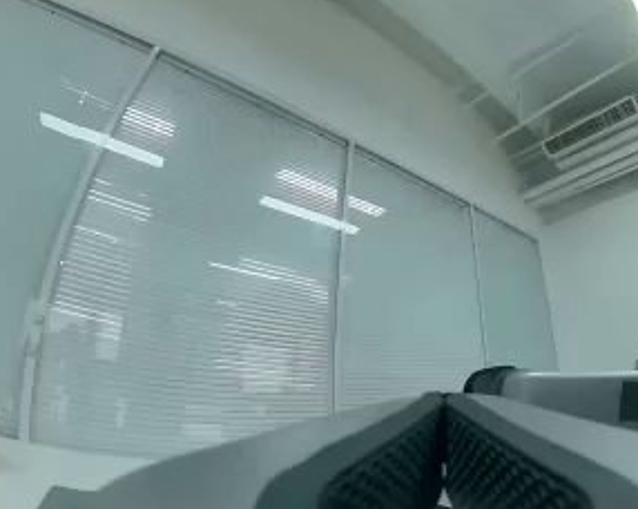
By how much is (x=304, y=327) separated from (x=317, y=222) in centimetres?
48.4

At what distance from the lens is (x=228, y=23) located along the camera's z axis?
1621mm

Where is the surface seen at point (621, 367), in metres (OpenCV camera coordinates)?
(2.144, 0.922, 1.759)

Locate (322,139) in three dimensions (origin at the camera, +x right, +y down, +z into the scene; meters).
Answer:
(-0.001, -0.603, 1.749)

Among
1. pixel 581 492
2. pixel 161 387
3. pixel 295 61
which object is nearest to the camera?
pixel 581 492

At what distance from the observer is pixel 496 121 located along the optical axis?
2696 mm

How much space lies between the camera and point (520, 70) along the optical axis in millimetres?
2020

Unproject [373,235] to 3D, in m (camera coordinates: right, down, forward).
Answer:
(0.276, -0.097, 1.726)

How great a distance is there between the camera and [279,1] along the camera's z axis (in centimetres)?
184.0

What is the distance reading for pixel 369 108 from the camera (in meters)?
1.962

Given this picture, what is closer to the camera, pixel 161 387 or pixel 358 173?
pixel 161 387

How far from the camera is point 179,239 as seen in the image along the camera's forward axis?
1.310 meters

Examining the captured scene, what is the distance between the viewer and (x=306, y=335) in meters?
1.414

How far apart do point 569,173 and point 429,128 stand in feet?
4.218

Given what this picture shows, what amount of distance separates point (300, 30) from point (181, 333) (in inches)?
69.53

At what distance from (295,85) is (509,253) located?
1.931 meters

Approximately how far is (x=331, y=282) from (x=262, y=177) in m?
0.561

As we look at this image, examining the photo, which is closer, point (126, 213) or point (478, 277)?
point (126, 213)

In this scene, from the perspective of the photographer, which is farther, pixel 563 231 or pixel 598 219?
pixel 563 231

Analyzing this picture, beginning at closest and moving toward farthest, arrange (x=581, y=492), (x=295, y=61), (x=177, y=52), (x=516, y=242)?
(x=581, y=492) → (x=177, y=52) → (x=295, y=61) → (x=516, y=242)

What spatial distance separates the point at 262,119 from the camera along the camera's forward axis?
1620 millimetres

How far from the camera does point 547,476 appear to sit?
2.53 inches

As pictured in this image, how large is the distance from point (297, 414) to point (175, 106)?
1359 millimetres
